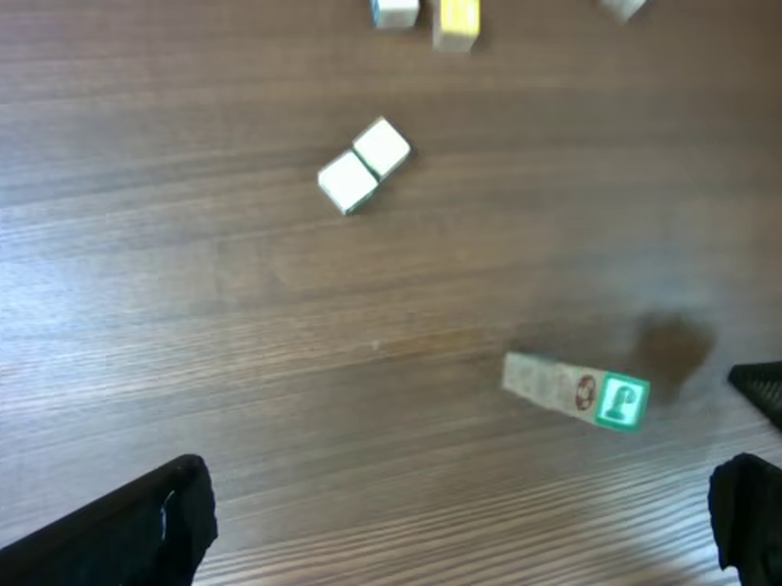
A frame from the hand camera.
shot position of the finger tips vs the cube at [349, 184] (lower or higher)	lower
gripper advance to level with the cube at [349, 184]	30.0 cm
